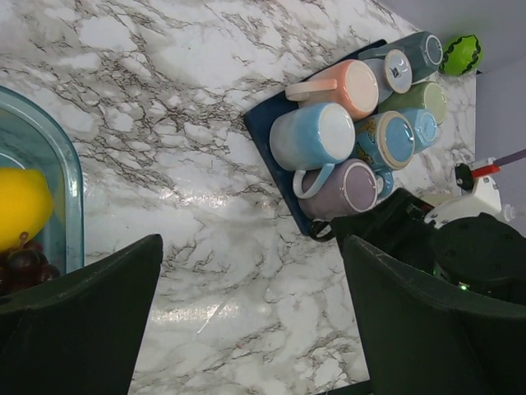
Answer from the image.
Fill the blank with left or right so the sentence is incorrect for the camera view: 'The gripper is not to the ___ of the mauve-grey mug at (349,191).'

Left.

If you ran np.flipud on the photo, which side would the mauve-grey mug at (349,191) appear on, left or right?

Right.

